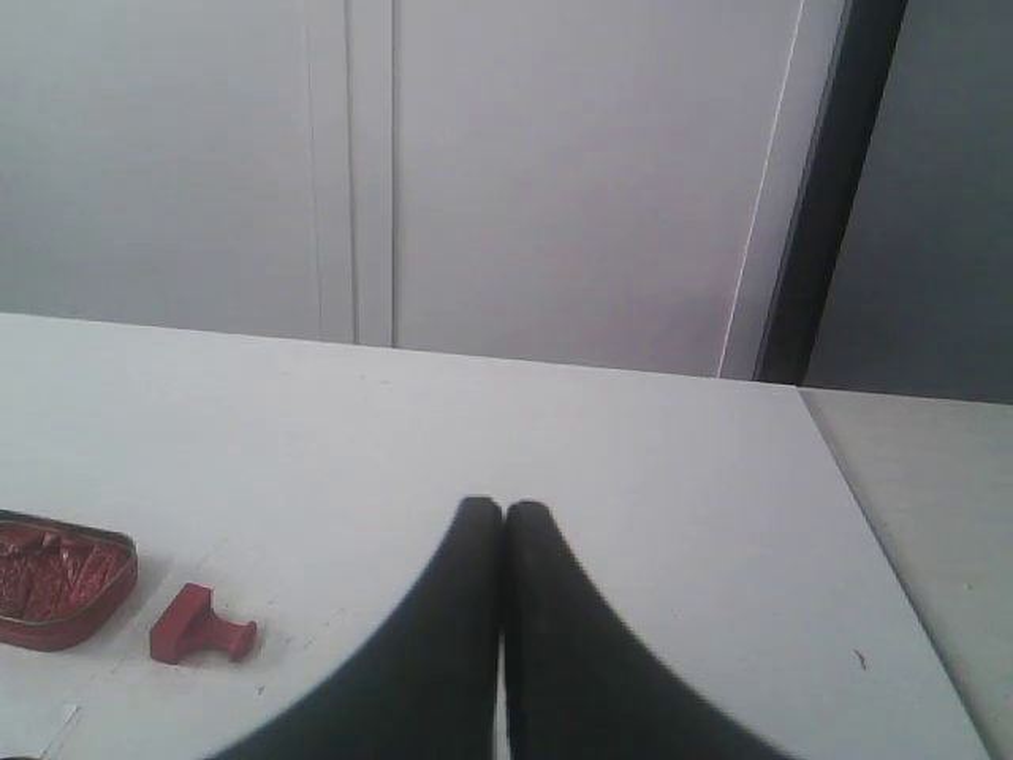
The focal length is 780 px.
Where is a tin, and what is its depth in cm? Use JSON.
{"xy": [60, 581], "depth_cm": 49.2}
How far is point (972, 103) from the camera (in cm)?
87.2
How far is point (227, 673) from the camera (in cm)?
46.7
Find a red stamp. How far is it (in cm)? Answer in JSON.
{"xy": [200, 629], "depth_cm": 48.4}
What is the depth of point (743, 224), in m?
0.981
